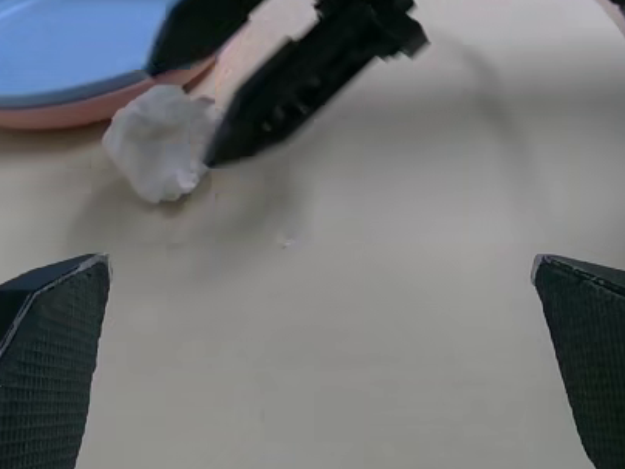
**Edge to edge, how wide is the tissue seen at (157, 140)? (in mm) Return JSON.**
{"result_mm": 51}

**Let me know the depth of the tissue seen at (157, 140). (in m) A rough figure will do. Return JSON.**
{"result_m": 0.27}

